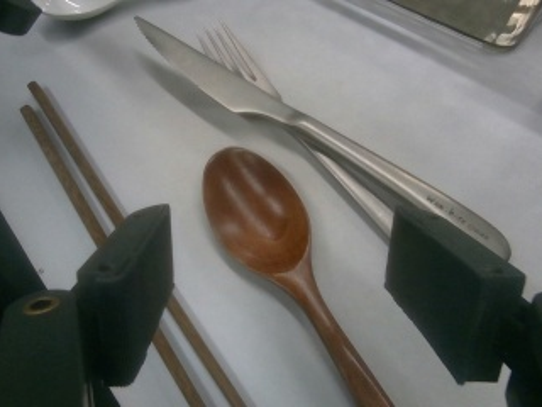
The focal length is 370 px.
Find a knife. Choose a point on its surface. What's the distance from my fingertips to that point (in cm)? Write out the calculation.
Where the fingertips would meet: pixel (275, 225), depth ≈ 11.2 cm
Knife: pixel (398, 187), depth ≈ 16.5 cm
Ahead = object depth - fingertip depth = 16.5 - 11.2 = 5.3 cm
Right of the fingertips ≈ 6.0 cm
Down from the fingertips ≈ -1.4 cm
Straight-line distance = √(ahead² + right² + down²) = √(5.3² + 6.0² + (-1.4)²) = 8.1 cm
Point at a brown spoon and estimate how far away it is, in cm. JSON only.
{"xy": [256, 211], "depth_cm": 16.3}
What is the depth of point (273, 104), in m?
0.189
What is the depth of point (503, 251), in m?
0.148
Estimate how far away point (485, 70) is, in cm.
19.5
